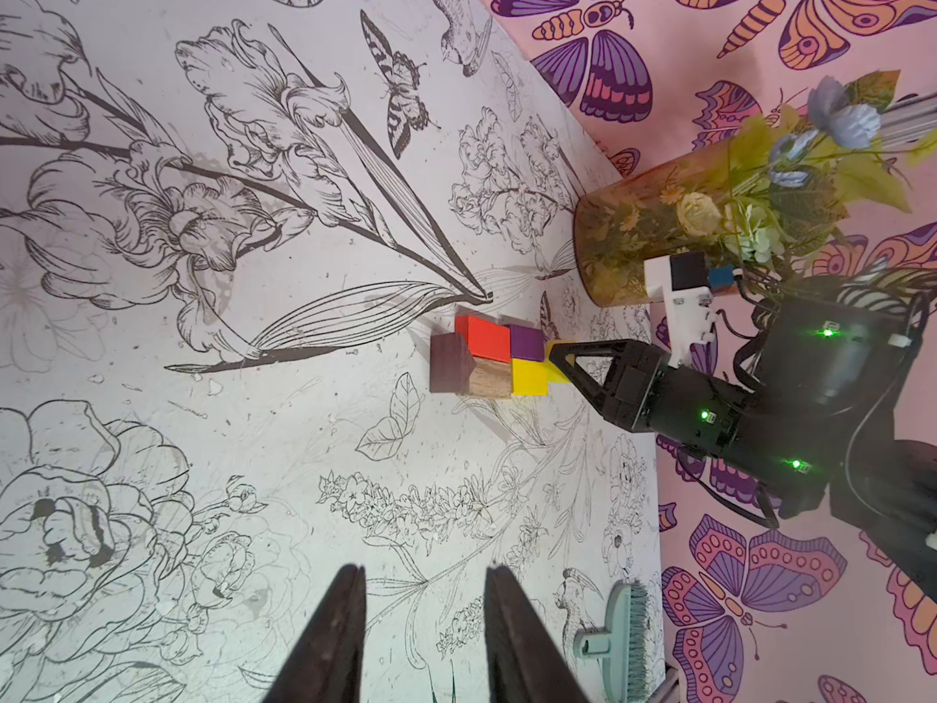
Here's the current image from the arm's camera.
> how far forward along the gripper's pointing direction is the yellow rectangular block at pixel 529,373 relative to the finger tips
About 29.2 centimetres along the axis.
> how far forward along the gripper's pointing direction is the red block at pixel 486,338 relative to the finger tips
About 26.6 centimetres along the axis.
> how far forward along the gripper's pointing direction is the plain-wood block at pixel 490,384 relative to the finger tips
About 24.9 centimetres along the axis.
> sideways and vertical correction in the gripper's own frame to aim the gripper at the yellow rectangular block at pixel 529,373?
Go 9.4 centimetres to the right and 12.1 centimetres down.
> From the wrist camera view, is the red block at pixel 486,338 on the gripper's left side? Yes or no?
No.
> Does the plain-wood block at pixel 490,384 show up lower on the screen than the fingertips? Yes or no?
No.
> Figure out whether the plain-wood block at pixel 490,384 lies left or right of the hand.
right
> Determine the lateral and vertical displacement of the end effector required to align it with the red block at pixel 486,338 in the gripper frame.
Aligning the claw with the red block at pixel 486,338 in the end effector's frame takes 4.8 centimetres to the right and 7.3 centimetres down.
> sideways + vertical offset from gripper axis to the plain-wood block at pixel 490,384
To center the plain-wood block at pixel 490,384 on the tool axis, the gripper moves 5.1 centimetres to the right and 10.5 centimetres down.
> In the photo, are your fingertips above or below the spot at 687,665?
In the photo, the fingertips are above the spot at 687,665.
